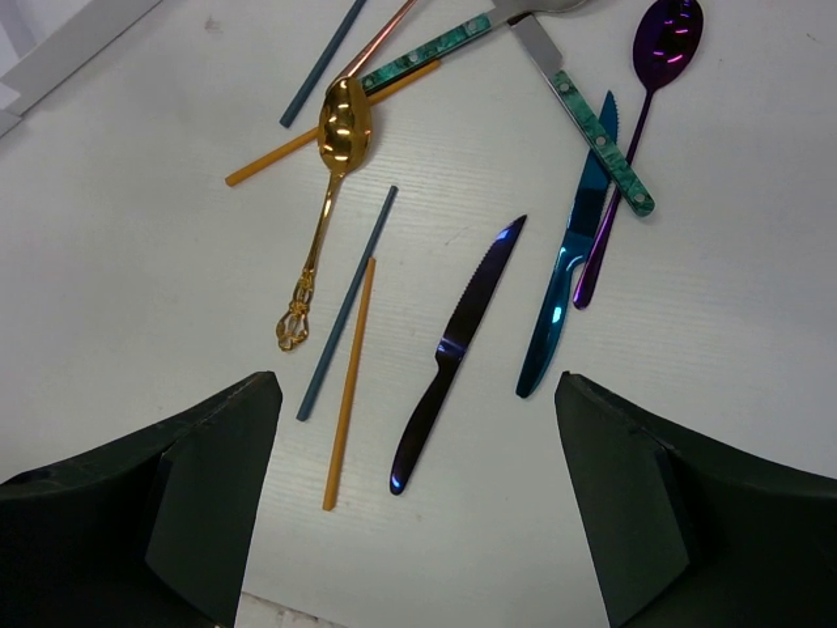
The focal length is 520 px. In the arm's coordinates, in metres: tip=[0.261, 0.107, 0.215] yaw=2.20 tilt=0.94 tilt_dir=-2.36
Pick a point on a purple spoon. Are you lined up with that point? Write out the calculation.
Purple spoon: at (670, 32)
Going straight down, the gripper lands at: (484, 360)
Error right in the image ≈ 0.123 m
Error up in the image ≈ 0.207 m
Image right, in the arm's axes = (cos(yaw), sin(yaw)) = (cos(2.20), sin(2.20)) = (-0.589, 0.808)
Image up, in the arm's axes = (-sin(yaw), cos(yaw)) = (-0.808, -0.589)
Move = error right × image right + error up × image up = 0.123 × (-0.589, 0.808) + 0.207 × (-0.808, -0.589) = (-0.240, -0.023) m
Target = tip + move = (0.261, 0.107) + (-0.240, -0.023) = (0.021, 0.084) m
Length of the move = √((-0.240)² + (-0.023)²) = 0.241 m
Lined up (within 0.02 m)? 0.241 ≥ 0.02, so no
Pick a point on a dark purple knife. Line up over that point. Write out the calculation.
Dark purple knife: at (475, 300)
Going straight down, the gripper lands at: (484, 360)
Error right in the image ≈ -0.005 m
Error up in the image ≈ 0.042 m
Image right, in the arm's axes = (cos(yaw), sin(yaw)) = (cos(2.20), sin(2.20)) = (-0.589, 0.808)
Image up, in the arm's axes = (-sin(yaw), cos(yaw)) = (-0.808, -0.589)
Move = error right × image right + error up × image up = -0.005 × (-0.589, 0.808) + 0.042 × (-0.808, -0.589) = (-0.031, -0.029) m
Target = tip + move = (0.261, 0.107) + (-0.031, -0.029) = (0.230, 0.078) m
Length of the move = √((-0.031)² + (-0.029)²) = 0.042 m
Already lined up (within 0.02 m)? 0.042 ≥ 0.02, so no
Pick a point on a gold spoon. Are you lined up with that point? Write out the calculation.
Gold spoon: at (344, 131)
Going straight down, the gripper lands at: (484, 360)
Error right in the image ≈ -0.094 m
Error up in the image ≈ 0.162 m
Image right, in the arm's axes = (cos(yaw), sin(yaw)) = (cos(2.20), sin(2.20)) = (-0.589, 0.808)
Image up, in the arm's axes = (-sin(yaw), cos(yaw)) = (-0.808, -0.589)
Move = error right × image right + error up × image up = -0.094 × (-0.589, 0.808) + 0.162 × (-0.808, -0.589) = (-0.076, -0.171) m
Target = tip + move = (0.261, 0.107) + (-0.076, -0.171) = (0.185, -0.064) m
Length of the move = √((-0.076)² + (-0.171)²) = 0.187 m
Lined up (within 0.02 m)? 0.187 ≥ 0.02, so no
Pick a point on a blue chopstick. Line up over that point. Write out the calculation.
Blue chopstick: at (309, 399)
Going straight down, the gripper lands at: (484, 360)
Error right in the image ≈ -0.129 m
Error up in the image ≈ -0.029 m
Image right, in the arm's axes = (cos(yaw), sin(yaw)) = (cos(2.20), sin(2.20)) = (-0.589, 0.808)
Image up, in the arm's axes = (-sin(yaw), cos(yaw)) = (-0.808, -0.589)
Move = error right × image right + error up × image up = -0.129 × (-0.589, 0.808) + (-0.029) × (-0.808, -0.589) = (0.099, -0.087) m
Target = tip + move = (0.261, 0.107) + (0.099, -0.087) = (0.360, 0.020) m
Length of the move = √(0.099² + (-0.087)²) = 0.132 m
Already lined up (within 0.02 m)? 0.132 ≥ 0.02, so no
